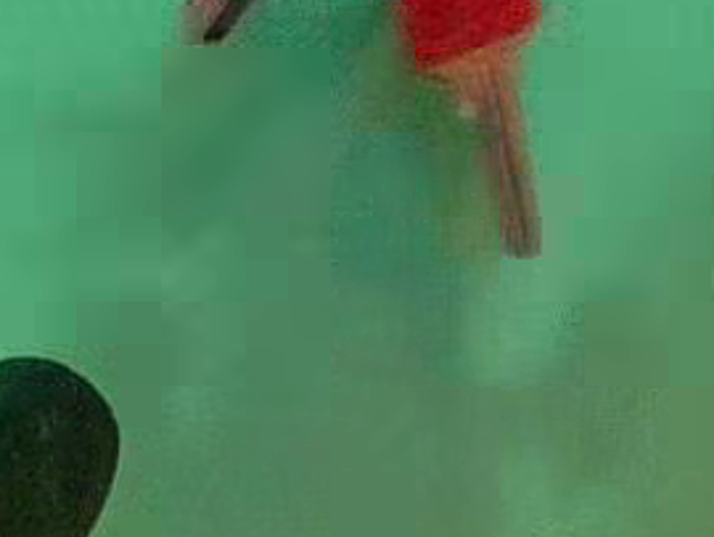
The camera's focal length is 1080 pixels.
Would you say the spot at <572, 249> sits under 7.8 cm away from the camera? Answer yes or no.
no
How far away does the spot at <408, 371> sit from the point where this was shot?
The depth is 18.4 cm.
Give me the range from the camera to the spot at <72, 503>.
Roughly 9.3 cm.
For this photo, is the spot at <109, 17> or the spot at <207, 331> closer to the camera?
The spot at <109, 17> is closer to the camera.
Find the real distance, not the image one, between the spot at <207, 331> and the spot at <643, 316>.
approx 7.4 cm
